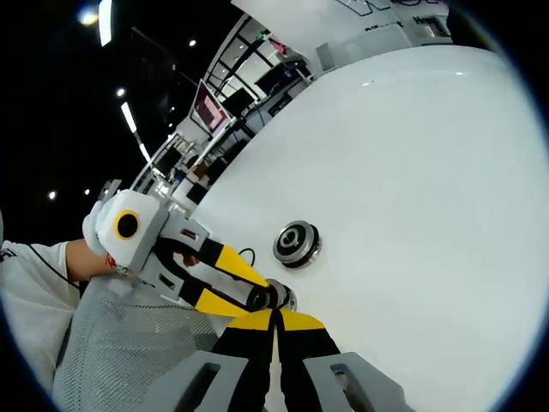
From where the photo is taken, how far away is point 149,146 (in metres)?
3.80

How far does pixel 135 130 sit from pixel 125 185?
232.3 centimetres

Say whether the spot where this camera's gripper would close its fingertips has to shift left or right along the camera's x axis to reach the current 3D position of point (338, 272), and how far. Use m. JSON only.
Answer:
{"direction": "right", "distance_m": 0.044}

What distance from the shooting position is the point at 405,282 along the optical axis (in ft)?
0.29

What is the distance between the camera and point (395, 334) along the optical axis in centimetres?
7.4

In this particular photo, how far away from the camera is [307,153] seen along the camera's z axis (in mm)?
281

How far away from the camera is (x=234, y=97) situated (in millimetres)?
2194

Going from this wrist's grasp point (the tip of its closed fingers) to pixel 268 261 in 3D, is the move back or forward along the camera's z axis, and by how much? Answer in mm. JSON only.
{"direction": "forward", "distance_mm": 65}

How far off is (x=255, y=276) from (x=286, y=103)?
2307mm

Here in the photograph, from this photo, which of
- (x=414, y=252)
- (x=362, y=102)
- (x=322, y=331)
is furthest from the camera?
(x=362, y=102)

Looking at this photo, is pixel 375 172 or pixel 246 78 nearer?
pixel 375 172

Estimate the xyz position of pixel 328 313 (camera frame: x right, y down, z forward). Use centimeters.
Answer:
(3.8, 6.6, 11.3)

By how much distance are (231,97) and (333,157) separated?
2717 mm

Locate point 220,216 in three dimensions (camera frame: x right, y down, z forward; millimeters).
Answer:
(-119, -8, 372)

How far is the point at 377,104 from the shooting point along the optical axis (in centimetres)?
23.2

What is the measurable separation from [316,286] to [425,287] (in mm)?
83

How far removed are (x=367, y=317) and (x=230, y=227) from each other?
10.06 inches

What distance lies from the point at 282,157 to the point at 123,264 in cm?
31.7

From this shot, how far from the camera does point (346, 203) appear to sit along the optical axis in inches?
6.48

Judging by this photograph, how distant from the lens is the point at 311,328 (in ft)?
0.25

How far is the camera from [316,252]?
0.15 meters

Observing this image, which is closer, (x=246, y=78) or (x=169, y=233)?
(x=169, y=233)

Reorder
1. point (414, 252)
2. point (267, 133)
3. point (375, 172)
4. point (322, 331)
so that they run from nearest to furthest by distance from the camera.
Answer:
point (322, 331) < point (414, 252) < point (375, 172) < point (267, 133)

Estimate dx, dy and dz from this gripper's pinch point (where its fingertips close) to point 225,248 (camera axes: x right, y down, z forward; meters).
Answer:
(-0.048, -0.038, 0.024)

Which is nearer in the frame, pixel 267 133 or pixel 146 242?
pixel 146 242

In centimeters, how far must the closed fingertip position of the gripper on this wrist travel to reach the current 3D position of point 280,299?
0.5

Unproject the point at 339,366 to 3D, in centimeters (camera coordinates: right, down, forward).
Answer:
(2.3, 5.2, 4.7)
